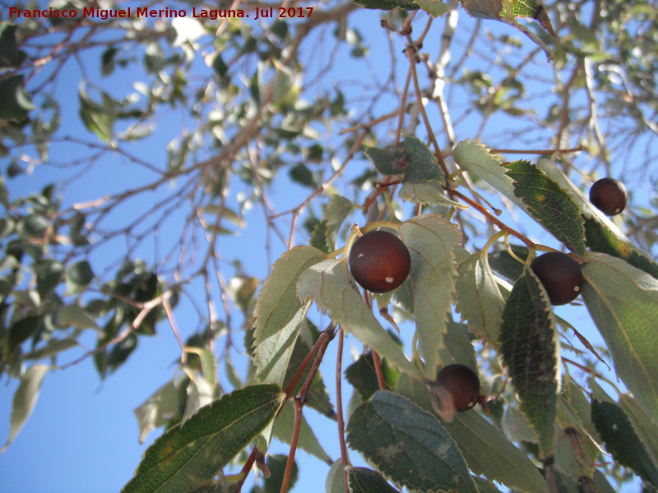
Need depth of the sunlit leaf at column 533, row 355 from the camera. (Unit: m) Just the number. 0.11
